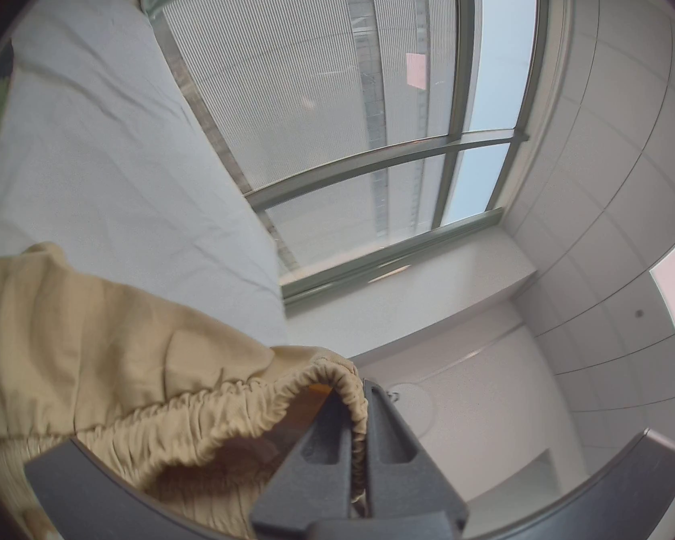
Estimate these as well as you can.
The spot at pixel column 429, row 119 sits 126 cm from the camera.
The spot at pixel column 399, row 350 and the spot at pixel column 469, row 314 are 94 cm apart.
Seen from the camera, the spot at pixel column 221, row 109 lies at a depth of 89 cm.
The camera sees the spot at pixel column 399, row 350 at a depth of 231 cm.
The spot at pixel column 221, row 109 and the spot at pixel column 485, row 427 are 367 cm apart.
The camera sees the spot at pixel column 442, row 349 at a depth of 228 cm.
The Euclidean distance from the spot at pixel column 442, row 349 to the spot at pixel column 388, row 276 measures 119 cm.
